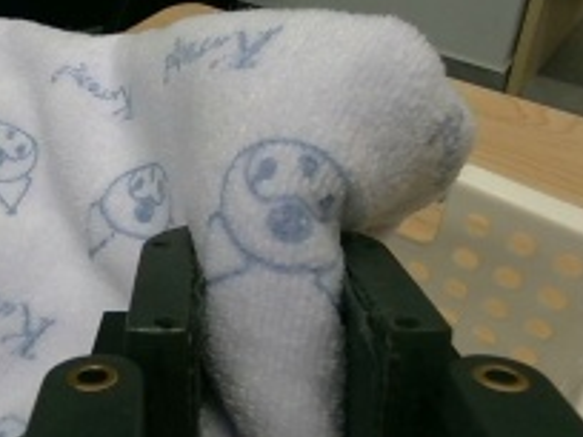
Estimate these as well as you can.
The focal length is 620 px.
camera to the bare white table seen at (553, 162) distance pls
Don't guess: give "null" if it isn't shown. null
From the camera, how far is point (432, 38)? 1396 millimeters
Where in the image do you see the basket, and how far from the camera (in millimetres)? Don't guess: give "null" if it isn't shown. (544, 281), 213 millimeters
